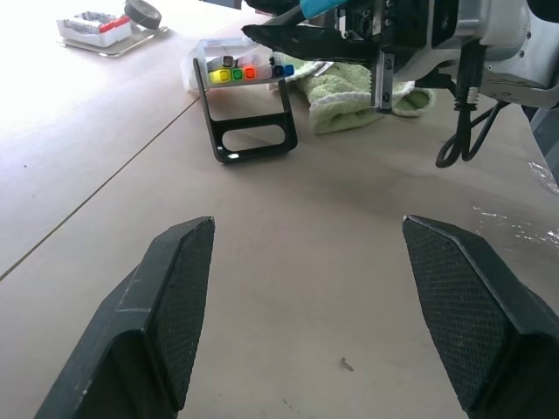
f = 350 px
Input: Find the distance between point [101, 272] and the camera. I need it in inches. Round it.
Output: Roughly 8 inches.
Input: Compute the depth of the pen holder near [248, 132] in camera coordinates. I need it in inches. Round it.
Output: Roughly 13 inches.
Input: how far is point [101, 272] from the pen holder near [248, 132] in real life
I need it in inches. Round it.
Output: Roughly 7 inches.
